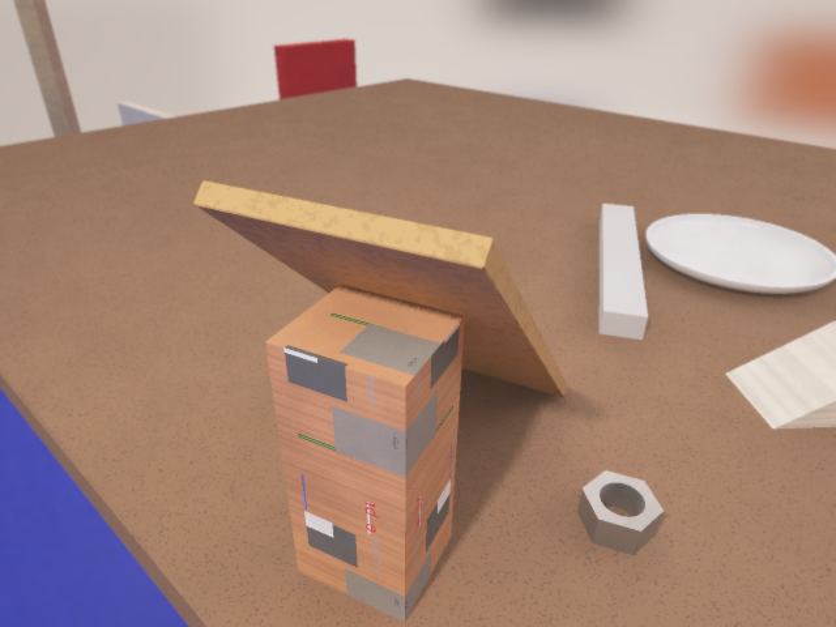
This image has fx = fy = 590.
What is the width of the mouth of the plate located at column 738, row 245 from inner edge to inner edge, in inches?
6 inches
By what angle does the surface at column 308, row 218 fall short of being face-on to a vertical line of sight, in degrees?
46°
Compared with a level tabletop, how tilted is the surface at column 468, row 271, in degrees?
44°
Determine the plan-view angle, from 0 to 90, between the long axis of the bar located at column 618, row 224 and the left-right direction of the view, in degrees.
75°
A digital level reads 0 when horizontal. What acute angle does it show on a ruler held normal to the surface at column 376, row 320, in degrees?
90°
